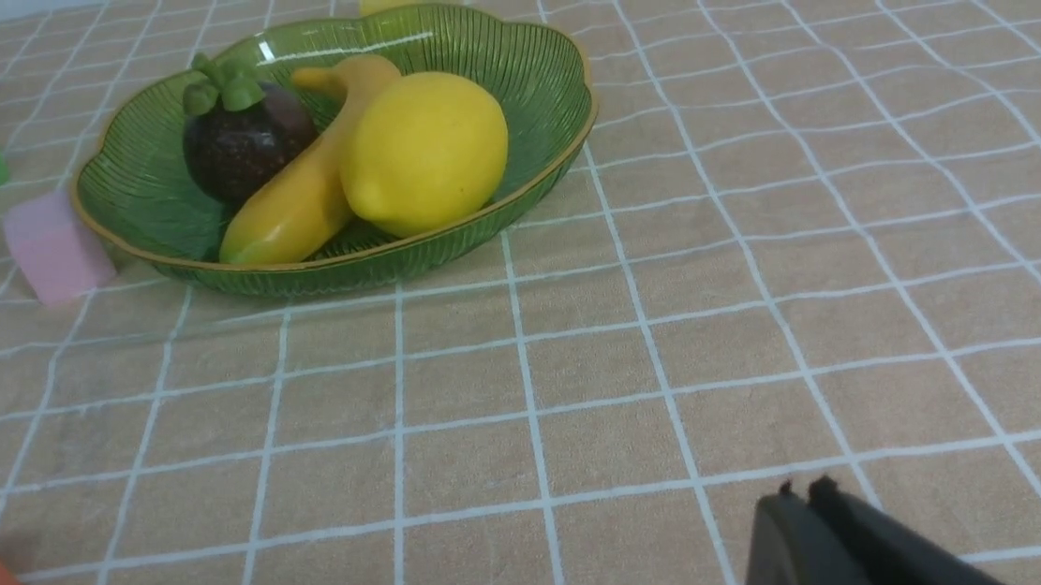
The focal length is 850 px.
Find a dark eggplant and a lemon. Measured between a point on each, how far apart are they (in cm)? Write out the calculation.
Dark eggplant: at (250, 127), depth ≈ 38.4 cm
Lemon: at (424, 157), depth ≈ 35.0 cm
Offset across the image ≈ 8.3 cm
Depth offset = 38.4 - 35.0 = 3.4 cm
Total distance = √(offset across the image² + depth offset²) = √(8.3² + 3.4²) = 9.0 cm
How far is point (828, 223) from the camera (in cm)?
35.8
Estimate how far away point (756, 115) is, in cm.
43.0
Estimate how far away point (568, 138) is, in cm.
39.6
